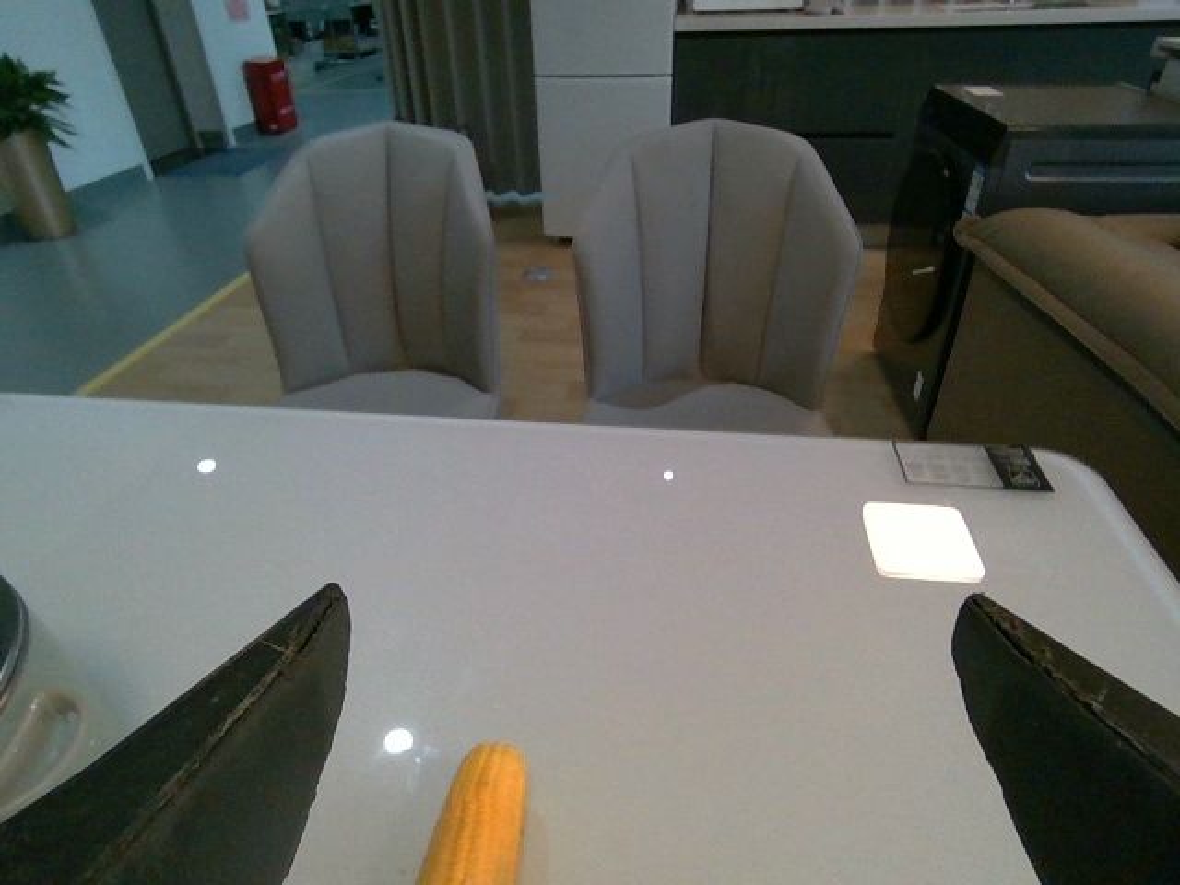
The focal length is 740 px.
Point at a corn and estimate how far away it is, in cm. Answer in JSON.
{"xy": [476, 815], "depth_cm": 37.4}
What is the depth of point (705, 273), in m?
1.250
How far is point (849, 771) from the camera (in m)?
0.464
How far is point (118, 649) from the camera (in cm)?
55.8
